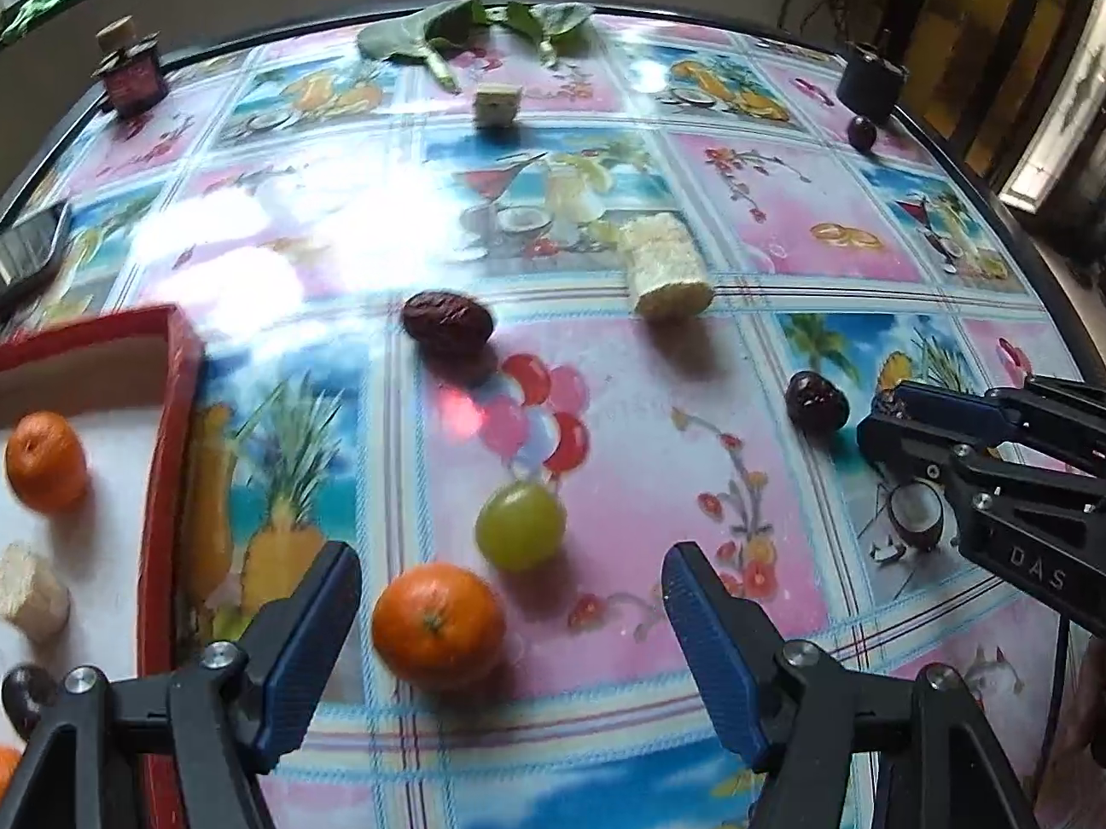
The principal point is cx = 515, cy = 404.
1. What is the camera-relative position of the green grape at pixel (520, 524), in millimeters, with the axes x right, y down, z forward?
(2, 30, 134)
2. Estimate where the dark round plum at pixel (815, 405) is relative to the camera in 3D, returning x, y, z in millimeters with axes x right, y down, z forward.
(106, -2, 164)
